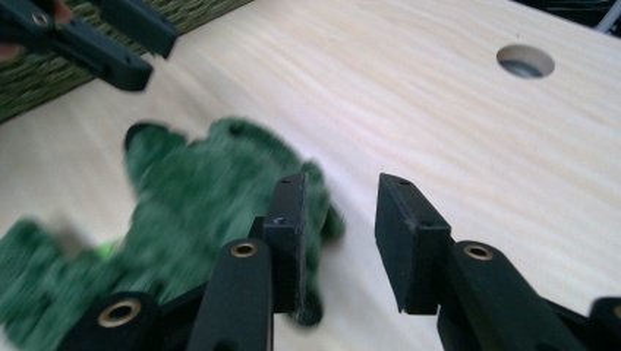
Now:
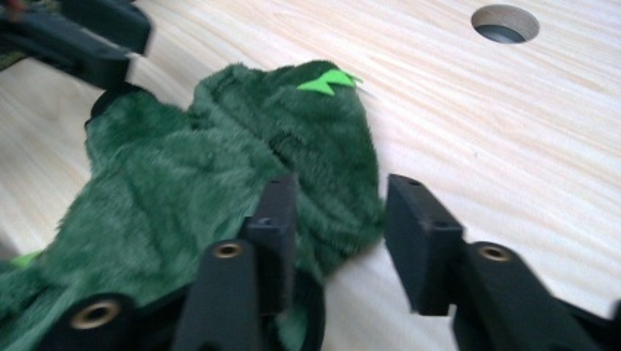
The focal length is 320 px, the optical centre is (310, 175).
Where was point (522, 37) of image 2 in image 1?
[540, 73]
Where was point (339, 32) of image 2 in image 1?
[383, 59]
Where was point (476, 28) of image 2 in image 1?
[501, 62]
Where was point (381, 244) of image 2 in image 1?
hidden
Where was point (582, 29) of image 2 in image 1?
[592, 71]
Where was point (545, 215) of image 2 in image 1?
[546, 219]
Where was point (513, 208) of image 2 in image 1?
[520, 211]
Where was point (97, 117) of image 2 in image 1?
moved
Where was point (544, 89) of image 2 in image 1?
[554, 119]
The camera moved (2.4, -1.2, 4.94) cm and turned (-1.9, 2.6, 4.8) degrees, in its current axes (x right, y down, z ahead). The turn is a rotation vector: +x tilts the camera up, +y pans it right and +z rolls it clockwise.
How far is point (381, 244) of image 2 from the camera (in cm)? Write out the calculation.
Match in image 1: hidden, so can't triangulate
Depth ≈ 16.8 cm
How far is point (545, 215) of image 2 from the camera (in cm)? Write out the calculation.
Match in image 1: (546, 219)
Lens distortion: small
With the camera's turn undone = (546, 219) rotated by (1.9, -2.6, -4.8) degrees = (526, 188)
Shift in y = 188 - 215 = -27 px
Pixels from centre = 188 - 175 = 13 px
Depth = (focal length * move down - pixels from centre * move ahead) / shift = (320 * (-1.2) - 13 * 4.94) / (-27) = (-384 - 64.22) / (-27) = -448.22 / (-27) = 16.6 cm
